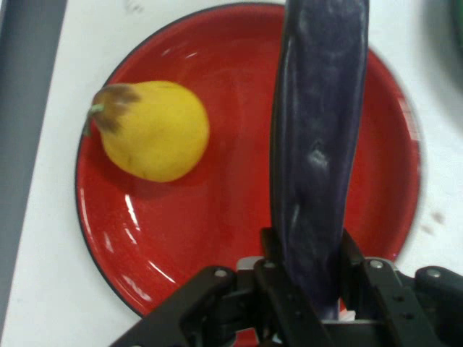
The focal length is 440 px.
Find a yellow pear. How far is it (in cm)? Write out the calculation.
Pixel: (152, 130)
Edge pixels: (91, 105), (205, 148)
Size in the image = sqrt((205 - 91)^2 + (148 - 105)^2) = 122 px
Actual size ≈ 8.1 cm
Depth = focal length * actual size / size in the image = 440 * 8.1 / 122 = 29.2 cm
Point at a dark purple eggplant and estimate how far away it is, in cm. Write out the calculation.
Pixel: (319, 137)
Edge pixels: (271, 148), (352, 158)
Size in the image = sqrt((352 - 271)^2 + (158 - 148)^2) = 82 px
Actual size ≈ 3.0 cm
Depth = focal length * actual size / size in the image = 440 * 3.0 / 82 = 16.1 cm
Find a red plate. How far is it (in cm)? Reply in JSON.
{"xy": [225, 217], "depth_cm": 33.5}
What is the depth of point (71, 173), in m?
0.361
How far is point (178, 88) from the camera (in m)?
0.294
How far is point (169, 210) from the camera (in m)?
0.342
